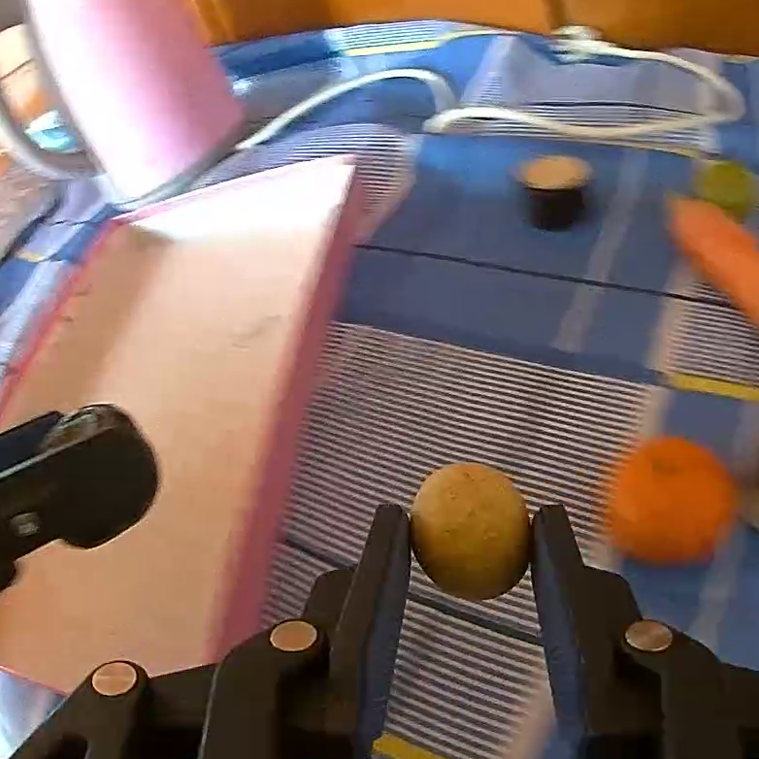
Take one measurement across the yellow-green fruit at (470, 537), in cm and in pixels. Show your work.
Physical size ≈ 2.7 cm
Edge pixels: (470, 463), (470, 598)
Size in pixels = 598 − 463 = 135 px
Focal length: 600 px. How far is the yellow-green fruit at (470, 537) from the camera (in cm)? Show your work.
Distance from the camera = focal length × physical size / size in pixels = 600 × 2.7 / 135 = 12.0 cm
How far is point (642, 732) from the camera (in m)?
0.064
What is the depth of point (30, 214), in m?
0.517
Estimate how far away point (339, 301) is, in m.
0.283
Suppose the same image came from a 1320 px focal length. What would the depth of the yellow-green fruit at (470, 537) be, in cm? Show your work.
Distance from the camera = focal length × physical size / size in pixels = 1320 × 2.7 / 135 = 26.4 cm
